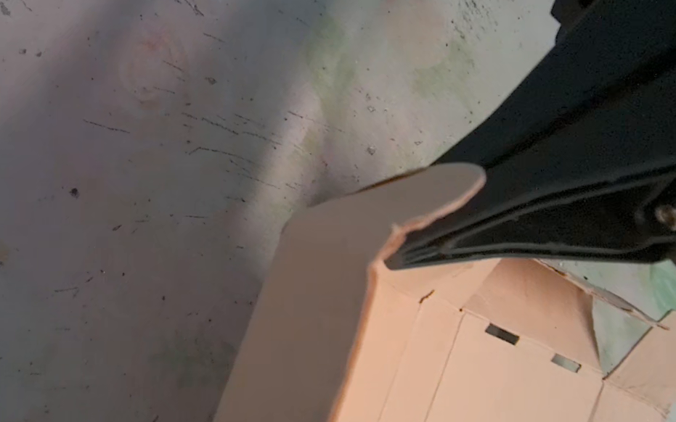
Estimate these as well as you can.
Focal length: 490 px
Who's farther from the camera here, the point at (x=66, y=167) or the point at (x=351, y=6)? Return JSON. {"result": "point at (x=351, y=6)"}
Find which of the point at (x=542, y=140) and the point at (x=3, y=318) lies farther from the camera. Return JSON. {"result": "point at (x=3, y=318)"}
